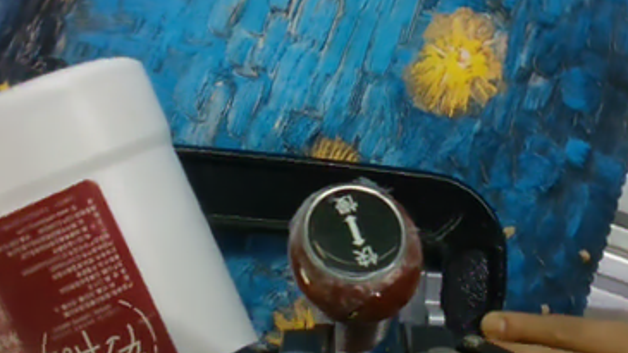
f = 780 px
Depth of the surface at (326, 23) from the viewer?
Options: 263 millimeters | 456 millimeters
456 millimeters
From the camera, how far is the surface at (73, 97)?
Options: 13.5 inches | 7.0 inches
13.5 inches
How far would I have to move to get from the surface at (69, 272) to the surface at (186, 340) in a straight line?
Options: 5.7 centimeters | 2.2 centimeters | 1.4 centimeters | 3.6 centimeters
5.7 centimeters
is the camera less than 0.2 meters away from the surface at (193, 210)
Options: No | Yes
No
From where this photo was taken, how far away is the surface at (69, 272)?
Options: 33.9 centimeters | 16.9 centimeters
33.9 centimeters
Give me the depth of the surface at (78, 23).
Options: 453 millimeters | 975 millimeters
453 millimeters
